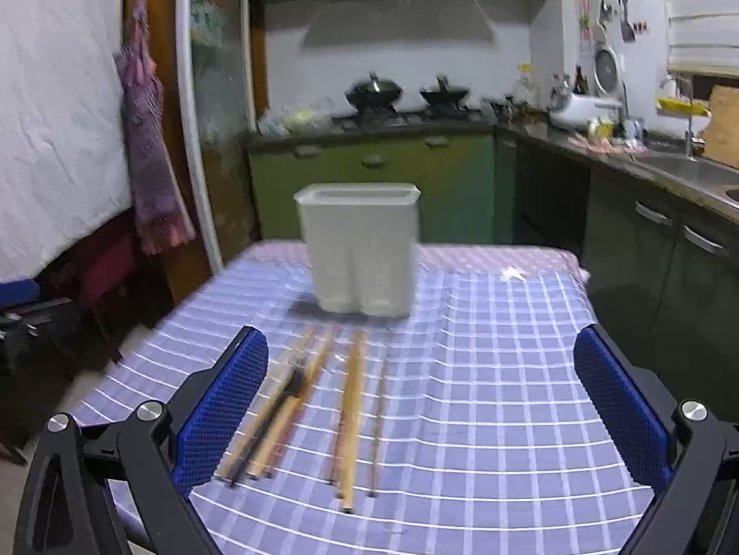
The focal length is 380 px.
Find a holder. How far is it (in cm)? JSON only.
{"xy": [358, 246], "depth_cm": 45.0}
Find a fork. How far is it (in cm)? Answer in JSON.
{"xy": [282, 399], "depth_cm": 34.2}
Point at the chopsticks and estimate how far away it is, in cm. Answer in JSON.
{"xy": [352, 411], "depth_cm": 33.0}
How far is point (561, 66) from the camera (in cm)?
190.9
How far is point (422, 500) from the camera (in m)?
0.239
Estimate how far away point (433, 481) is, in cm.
25.6
